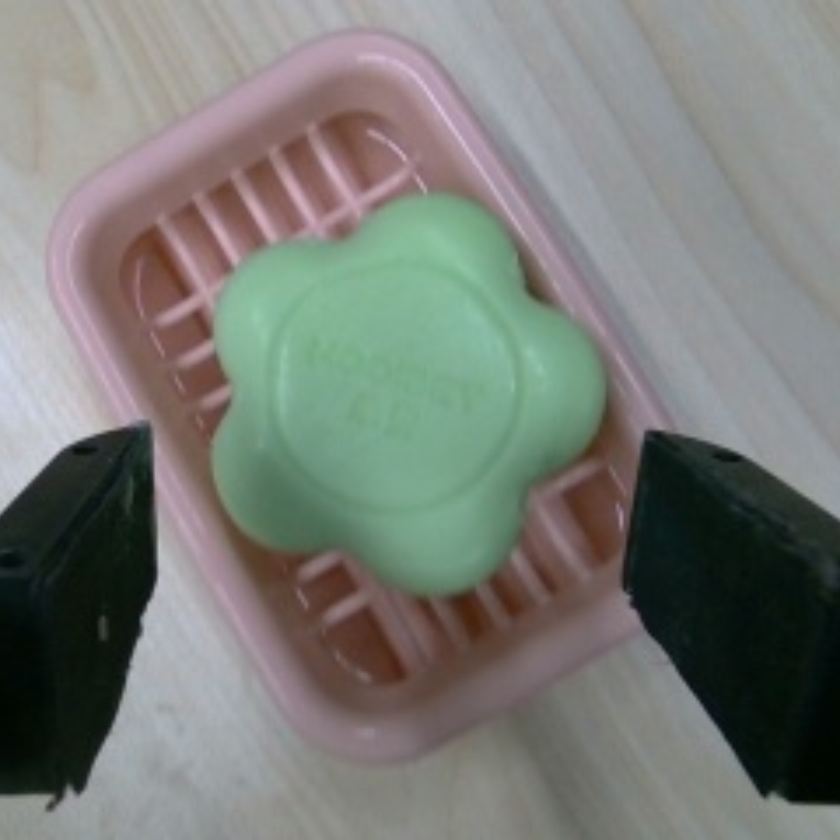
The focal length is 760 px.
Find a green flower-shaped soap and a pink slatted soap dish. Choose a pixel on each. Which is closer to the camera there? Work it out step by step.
Green flower-shaped soap: pixel (400, 390), depth ≈ 11.5 cm
Pink slatted soap dish: pixel (117, 194), depth ≈ 14.2 cm
Compare the depths: 11.5 < 14.2
Closer to the camera: green flower-shaped soap
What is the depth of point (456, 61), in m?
0.17
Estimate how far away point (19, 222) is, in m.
0.18
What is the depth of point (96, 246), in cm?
14.4
